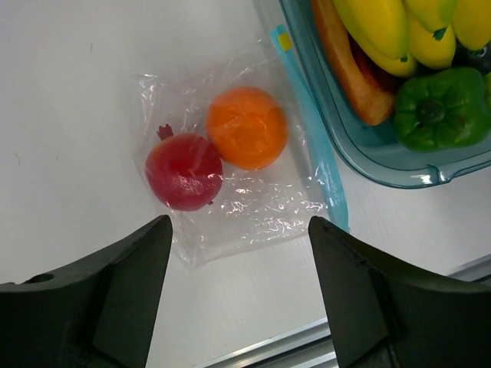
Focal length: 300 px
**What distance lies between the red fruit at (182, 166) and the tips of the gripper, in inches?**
Around 5.3 in to the red fruit at (182, 166).

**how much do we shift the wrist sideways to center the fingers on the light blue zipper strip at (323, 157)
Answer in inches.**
It comes to 2.6 in to the right.

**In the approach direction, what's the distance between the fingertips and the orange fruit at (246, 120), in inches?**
Roughly 5.6 in ahead of the tips.

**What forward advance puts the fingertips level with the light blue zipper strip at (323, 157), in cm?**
Something like 10.2 cm.

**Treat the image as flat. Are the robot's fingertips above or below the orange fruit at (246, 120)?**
The robot's fingertips appear below the orange fruit at (246, 120) in the image.

